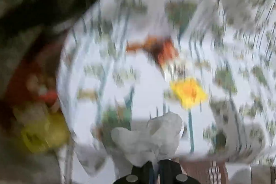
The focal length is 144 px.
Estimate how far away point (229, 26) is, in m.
0.309
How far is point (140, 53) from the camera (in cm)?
29.4
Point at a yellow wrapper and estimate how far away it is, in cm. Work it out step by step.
Position in the image: (188, 93)
Edges: (181, 79), (198, 104)
Size in the image = sqrt((198 - 181)^2 + (104 - 79)^2) = 30 px
True size: about 5.9 cm
Distance from the camera = focal length * true size / size in the image = 144 * 5.9 / 30 = 28.3 cm
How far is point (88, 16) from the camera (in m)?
0.218
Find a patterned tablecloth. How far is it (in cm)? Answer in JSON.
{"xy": [239, 59], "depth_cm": 34.8}
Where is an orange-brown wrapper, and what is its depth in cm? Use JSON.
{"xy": [157, 47], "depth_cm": 28.3}
